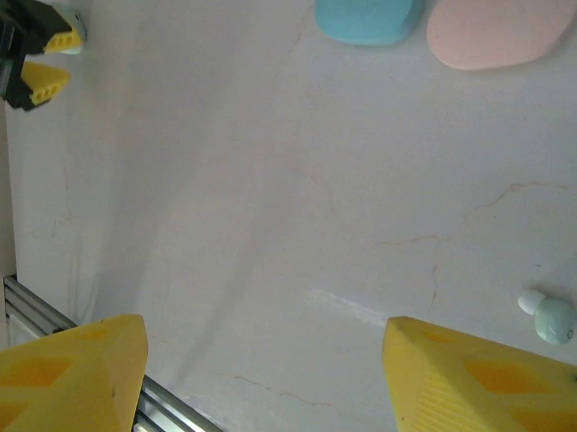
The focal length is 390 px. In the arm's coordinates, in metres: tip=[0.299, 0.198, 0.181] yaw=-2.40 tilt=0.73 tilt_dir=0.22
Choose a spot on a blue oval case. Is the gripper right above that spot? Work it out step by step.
Blue oval case: pixel (370, 3)
Spot straight below the gripper: (438, 226)
Error right in the picture ≈ -0.035 m
Error up in the picture ≈ 0.123 m
Picture right, in the arm's axes = (cos(yaw), sin(yaw)) = (cos(-2.40), sin(-2.40)) = (-0.737, -0.675)
Picture up, in the arm's axes = (-sin(yaw), cos(yaw)) = (0.675, -0.737)
Move = error right * picture right + error up * picture up = -0.035 * (-0.737, -0.675) + 0.123 * (0.675, -0.737) = (0.109, -0.067) m
New position = tip + move = (0.299, 0.198) + (0.109, -0.067) = (0.408, 0.131) m
Distance to move = sqrt(0.109^2 + (-0.067)^2) = 0.128 m
Lined up (within 0.02 m)? 0.128 >= 0.02, so no
